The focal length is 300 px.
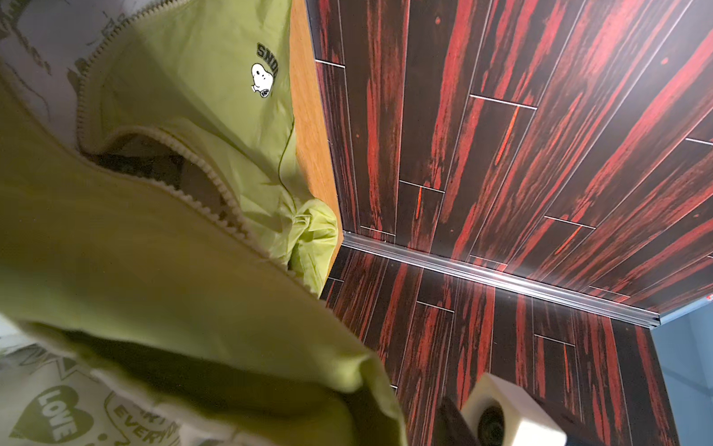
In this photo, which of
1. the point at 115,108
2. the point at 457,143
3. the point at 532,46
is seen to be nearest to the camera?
the point at 115,108

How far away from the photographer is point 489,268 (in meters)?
0.850

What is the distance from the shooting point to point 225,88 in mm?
301

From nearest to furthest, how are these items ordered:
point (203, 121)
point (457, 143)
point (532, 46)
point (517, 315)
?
point (203, 121)
point (532, 46)
point (457, 143)
point (517, 315)

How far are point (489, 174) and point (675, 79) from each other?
0.948 feet

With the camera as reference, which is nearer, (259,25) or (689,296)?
(259,25)

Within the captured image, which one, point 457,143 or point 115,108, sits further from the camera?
point 457,143

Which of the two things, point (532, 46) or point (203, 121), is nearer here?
point (203, 121)

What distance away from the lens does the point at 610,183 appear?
1.687ft

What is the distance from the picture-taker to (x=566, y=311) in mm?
796

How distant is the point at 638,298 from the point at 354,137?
842mm

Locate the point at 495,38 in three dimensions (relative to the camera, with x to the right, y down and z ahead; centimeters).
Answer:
(20.2, -24.6, 42.9)

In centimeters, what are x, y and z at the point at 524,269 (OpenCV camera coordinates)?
(47.9, 12.4, 79.9)

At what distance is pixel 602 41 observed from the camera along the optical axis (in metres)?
0.382

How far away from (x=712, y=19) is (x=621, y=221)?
1.148 feet

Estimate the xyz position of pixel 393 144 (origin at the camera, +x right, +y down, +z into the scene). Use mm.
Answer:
(83, -151, 634)

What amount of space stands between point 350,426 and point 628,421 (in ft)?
3.113

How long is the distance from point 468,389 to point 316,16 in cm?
79.6

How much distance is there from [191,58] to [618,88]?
0.532 metres

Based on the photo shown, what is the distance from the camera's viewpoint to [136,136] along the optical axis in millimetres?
209

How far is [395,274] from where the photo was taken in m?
0.898

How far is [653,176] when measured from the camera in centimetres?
47.5

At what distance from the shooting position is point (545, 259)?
28.90 inches
